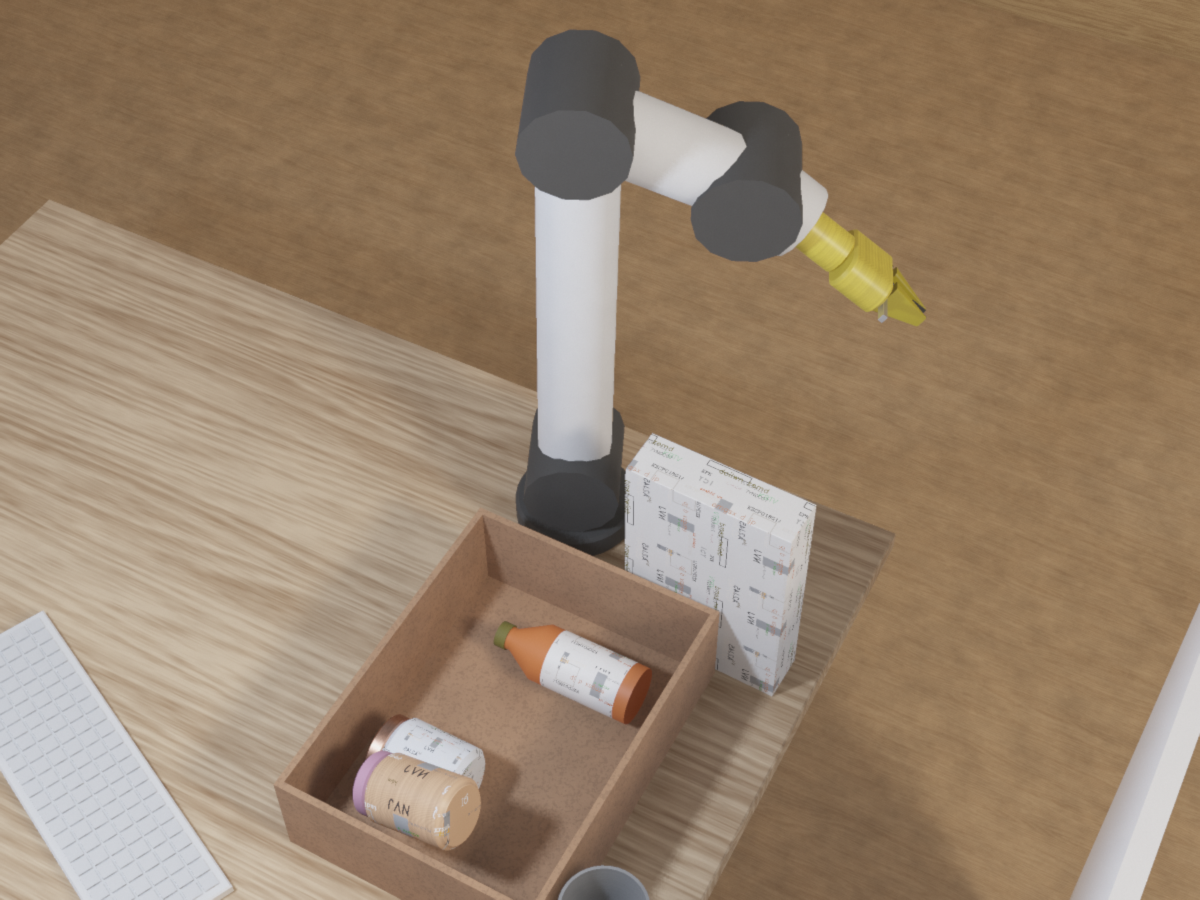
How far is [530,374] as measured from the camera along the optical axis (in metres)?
3.575

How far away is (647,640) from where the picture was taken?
6.577 ft

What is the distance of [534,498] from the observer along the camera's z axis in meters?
2.033

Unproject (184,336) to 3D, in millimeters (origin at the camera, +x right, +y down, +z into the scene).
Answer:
(-547, -150, 2337)

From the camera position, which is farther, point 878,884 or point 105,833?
point 878,884

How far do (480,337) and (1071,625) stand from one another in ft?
4.279

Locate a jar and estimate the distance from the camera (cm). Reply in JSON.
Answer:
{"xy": [417, 799], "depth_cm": 172.7}

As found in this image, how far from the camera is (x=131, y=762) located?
6.260 feet

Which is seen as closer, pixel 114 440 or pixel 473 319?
pixel 114 440

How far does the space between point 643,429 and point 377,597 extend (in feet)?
4.825

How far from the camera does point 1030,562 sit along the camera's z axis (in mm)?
3267

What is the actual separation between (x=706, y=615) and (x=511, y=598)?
0.265 m

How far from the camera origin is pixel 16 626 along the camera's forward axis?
2026mm

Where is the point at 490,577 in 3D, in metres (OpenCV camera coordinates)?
(-0.128, 0.149, 2.080)

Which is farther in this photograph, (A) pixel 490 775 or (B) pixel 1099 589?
(B) pixel 1099 589

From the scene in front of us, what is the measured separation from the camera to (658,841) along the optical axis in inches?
73.34

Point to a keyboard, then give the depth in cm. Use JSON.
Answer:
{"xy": [91, 780], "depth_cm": 189.4}

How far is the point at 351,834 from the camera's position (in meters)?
1.762

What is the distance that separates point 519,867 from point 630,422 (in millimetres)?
1727
